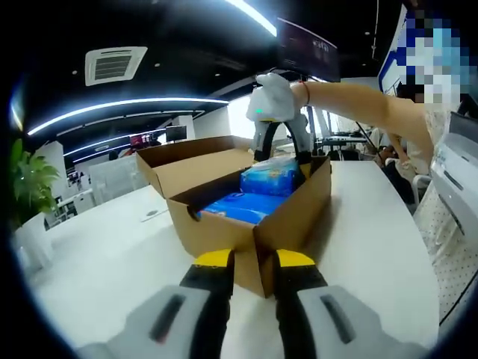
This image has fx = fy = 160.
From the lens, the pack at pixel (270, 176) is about 24.3 centimetres away.
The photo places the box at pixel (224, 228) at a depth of 12.2 centimetres.
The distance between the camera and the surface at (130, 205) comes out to 49.4 centimetres.
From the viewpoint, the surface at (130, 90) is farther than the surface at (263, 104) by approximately 207.7 centimetres.
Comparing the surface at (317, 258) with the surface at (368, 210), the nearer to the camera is the surface at (317, 258).
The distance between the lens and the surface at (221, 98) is 494.9 centimetres.
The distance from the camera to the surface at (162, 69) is 215.5 centimetres.
